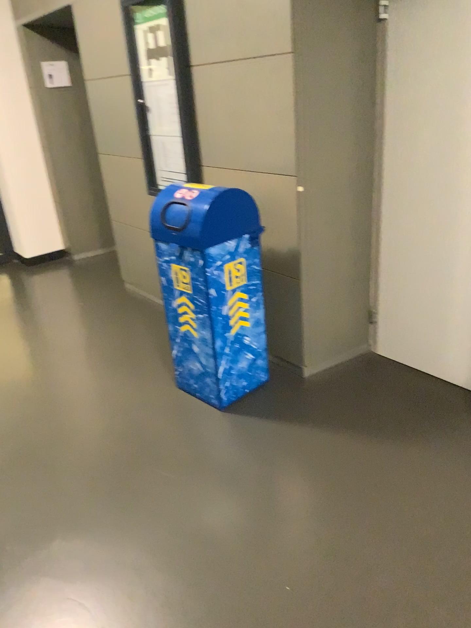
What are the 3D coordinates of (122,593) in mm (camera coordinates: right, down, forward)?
(-367, 941, 1710)

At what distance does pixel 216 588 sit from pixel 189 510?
1.20 feet

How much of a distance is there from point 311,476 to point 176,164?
78.9 inches

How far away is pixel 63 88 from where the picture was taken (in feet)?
15.4

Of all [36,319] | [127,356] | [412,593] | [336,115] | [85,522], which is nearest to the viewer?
[412,593]

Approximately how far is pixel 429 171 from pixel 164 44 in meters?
1.62

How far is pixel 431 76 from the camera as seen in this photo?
2.25 metres

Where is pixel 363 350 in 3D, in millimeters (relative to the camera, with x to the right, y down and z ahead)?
(740, 251, 2996)

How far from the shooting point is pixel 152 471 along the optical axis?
224 cm

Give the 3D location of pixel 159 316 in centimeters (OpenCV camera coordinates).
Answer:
(-55, 7, 380)

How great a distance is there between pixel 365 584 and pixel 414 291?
4.84ft

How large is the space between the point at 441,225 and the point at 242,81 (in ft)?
3.81

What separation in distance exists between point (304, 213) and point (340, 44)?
0.75 meters

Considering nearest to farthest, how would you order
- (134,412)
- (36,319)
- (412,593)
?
(412,593), (134,412), (36,319)

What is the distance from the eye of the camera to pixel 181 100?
2916 mm

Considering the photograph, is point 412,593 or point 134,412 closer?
point 412,593

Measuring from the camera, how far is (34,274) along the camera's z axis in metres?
4.89

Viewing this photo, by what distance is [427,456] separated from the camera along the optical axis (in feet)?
7.17

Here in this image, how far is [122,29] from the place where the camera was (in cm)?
320

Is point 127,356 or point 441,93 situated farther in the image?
point 127,356

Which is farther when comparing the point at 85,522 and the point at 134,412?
the point at 134,412

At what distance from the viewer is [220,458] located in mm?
2293

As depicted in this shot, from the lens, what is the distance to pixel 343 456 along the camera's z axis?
224 cm
